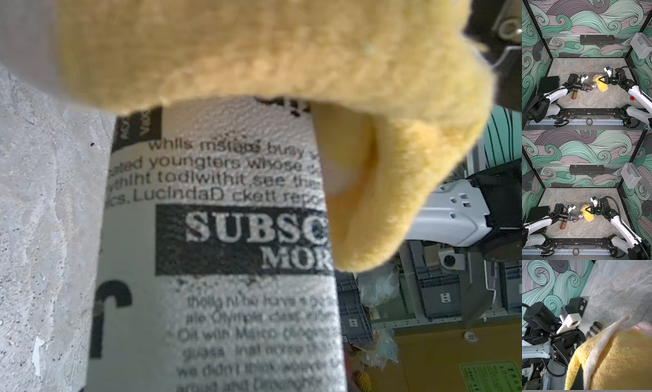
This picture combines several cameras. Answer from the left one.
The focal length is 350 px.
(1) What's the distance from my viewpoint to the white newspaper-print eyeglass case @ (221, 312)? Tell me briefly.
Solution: Roughly 0.084 metres.
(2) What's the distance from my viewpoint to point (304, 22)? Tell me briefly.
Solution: Roughly 0.064 metres.
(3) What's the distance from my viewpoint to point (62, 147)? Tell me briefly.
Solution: Roughly 0.272 metres.
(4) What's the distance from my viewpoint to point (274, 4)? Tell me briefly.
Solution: Roughly 0.062 metres.
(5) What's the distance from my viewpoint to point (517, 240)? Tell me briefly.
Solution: Roughly 0.428 metres.
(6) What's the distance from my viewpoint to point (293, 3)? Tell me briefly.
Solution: Roughly 0.063 metres.
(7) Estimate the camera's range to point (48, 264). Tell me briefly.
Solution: I'd say 0.236 metres.
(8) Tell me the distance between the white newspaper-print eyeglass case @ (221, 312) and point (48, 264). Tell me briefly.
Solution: The distance is about 0.209 metres.
